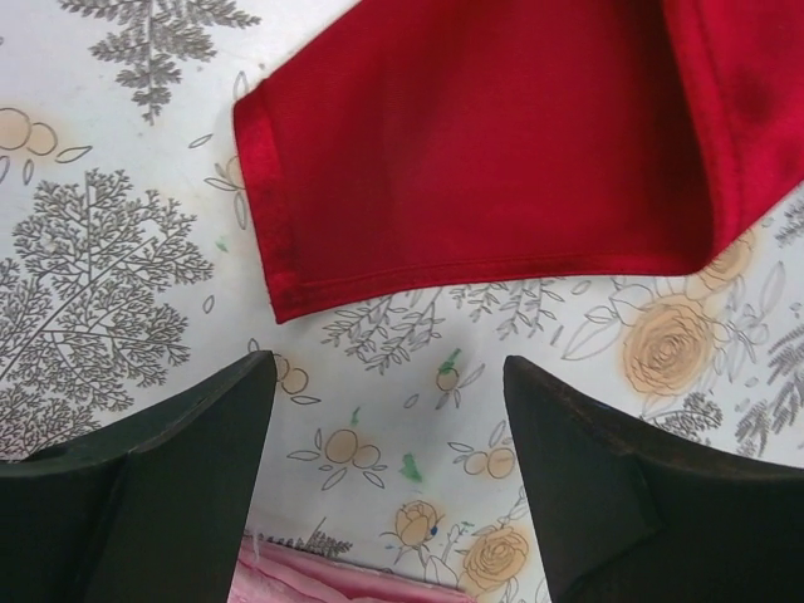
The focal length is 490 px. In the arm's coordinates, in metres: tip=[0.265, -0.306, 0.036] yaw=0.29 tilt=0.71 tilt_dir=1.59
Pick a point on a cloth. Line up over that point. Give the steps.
Cloth: pixel (445, 141)
Going straight down, the gripper lands at: (378, 352)
Error right in the picture ≈ 0.018 m
Error up in the picture ≈ 0.065 m
Picture right, in the arm's axes = (cos(yaw), sin(yaw)) = (cos(0.29), sin(0.29)) = (0.958, 0.286)
Picture up, in the arm's axes = (-sin(yaw), cos(yaw)) = (-0.286, 0.958)
Move = error right × picture right + error up × picture up = 0.018 × (0.958, 0.286) + 0.065 × (-0.286, 0.958) = (-0.001, 0.067) m
Goal = tip + move = (0.265, -0.306) + (-0.001, 0.067) = (0.264, -0.239) m
Distance to move = √((-0.001)² + 0.067²) = 0.067 m
Lined up before the move (within 0.02 m)? 0.067 ≥ 0.02, so no
